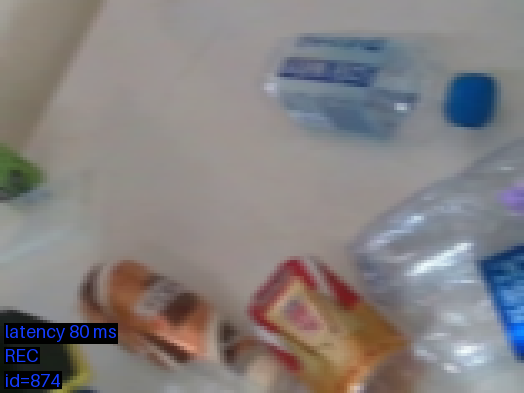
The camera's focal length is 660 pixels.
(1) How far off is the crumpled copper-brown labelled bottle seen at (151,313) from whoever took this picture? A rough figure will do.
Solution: Depth: 43 cm.
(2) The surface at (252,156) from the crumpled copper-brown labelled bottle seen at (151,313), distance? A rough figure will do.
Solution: Looks like 16 cm.
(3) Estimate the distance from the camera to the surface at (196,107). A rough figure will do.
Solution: Depth: 59 cm.
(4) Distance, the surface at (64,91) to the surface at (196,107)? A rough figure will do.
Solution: ~21 cm
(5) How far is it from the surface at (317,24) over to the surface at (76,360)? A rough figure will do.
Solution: Estimated: 34 cm.
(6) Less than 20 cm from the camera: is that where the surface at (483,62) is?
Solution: no
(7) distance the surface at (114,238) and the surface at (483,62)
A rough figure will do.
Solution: Around 32 cm.
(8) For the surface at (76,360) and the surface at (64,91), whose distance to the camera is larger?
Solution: Farther: the surface at (64,91)
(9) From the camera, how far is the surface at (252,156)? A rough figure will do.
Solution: Depth: 53 cm.
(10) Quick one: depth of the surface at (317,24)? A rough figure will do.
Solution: About 56 cm from the camera.
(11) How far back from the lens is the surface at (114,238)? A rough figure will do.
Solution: Depth: 57 cm.
